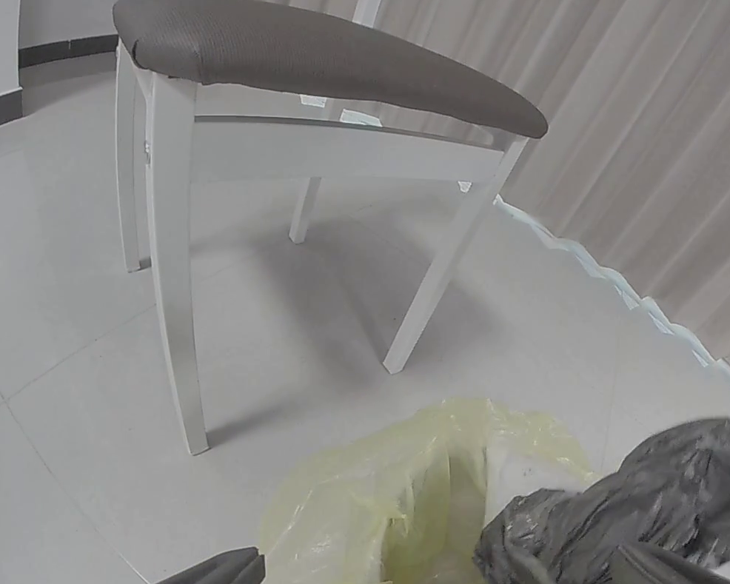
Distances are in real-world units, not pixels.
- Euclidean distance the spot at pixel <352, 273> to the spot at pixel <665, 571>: 76.8 centimeters
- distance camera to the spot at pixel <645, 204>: 109.7 centimeters
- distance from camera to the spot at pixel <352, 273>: 80.8 centimeters
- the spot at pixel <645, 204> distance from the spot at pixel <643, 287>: 30.8 centimeters
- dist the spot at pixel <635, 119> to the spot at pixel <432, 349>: 107.0 centimeters
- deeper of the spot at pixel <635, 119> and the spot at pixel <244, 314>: The spot at pixel <635, 119>
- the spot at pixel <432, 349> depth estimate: 70.2 centimeters
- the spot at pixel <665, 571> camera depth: 5.1 centimeters
